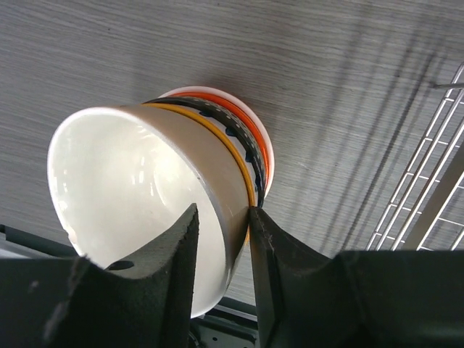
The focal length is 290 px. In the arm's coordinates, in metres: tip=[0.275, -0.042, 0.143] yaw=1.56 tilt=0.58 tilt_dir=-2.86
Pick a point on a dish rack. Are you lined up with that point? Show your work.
Dish rack: pixel (423, 217)
Spot straight below the gripper: (253, 152)
Offset right in the picture ≈ 0.107 m
Offset up in the picture ≈ -0.007 m
Picture right, in the arm's axes = (cos(yaw), sin(yaw)) = (cos(1.56), sin(1.56)) = (0.011, 1.000)
Picture up, in the arm's axes = (-sin(yaw), cos(yaw)) = (-1.000, 0.011)
Move = offset right · picture right + offset up · picture up = 0.107 · (0.011, 1.000) + (-0.007) · (-1.000, 0.011) = (0.008, 0.107) m
Goal = tip + move = (0.275, -0.042) + (0.008, 0.107) = (0.283, 0.065) m
Distance to move = √(0.008² + 0.107²) = 0.107 m
Lined up (within 0.02 m)? 0.107 ≥ 0.02, so no
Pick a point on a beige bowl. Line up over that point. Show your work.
Beige bowl: pixel (127, 167)
Spot straight below the gripper: (253, 152)
Offset right in the picture ≈ -0.071 m
Offset up in the picture ≈ 0.011 m (measured in the arm's xy plane; from this camera angle, the point appears below the landing spot)
Picture right, in the arm's axes = (cos(yaw), sin(yaw)) = (cos(1.56), sin(1.56)) = (0.011, 1.000)
Picture up, in the arm's axes = (-sin(yaw), cos(yaw)) = (-1.000, 0.011)
Move = offset right · picture right + offset up · picture up = -0.071 · (0.011, 1.000) + 0.011 · (-1.000, 0.011) = (-0.012, -0.071) m
Goal = tip + move = (0.275, -0.042) + (-0.012, -0.071) = (0.263, -0.113) m
Distance to move = √((-0.012)² + (-0.071)²) = 0.072 m
Lined up to begin with (within 0.02 m)? 0.072 ≥ 0.02, so no
